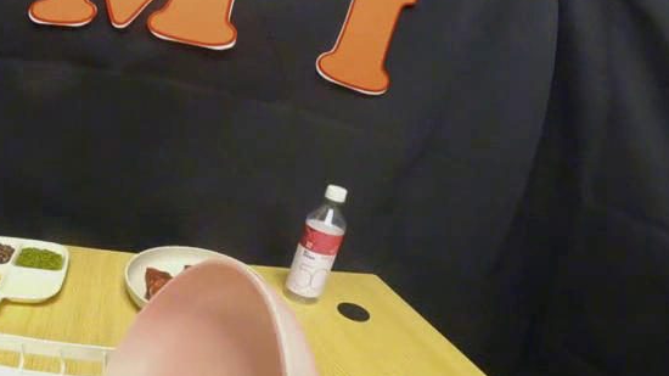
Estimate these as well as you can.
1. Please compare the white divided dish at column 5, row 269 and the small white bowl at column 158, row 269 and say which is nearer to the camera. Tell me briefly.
The nearer one is the white divided dish.
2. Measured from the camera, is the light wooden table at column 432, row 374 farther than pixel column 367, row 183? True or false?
false
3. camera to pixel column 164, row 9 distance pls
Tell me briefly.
Around 52.6 cm.
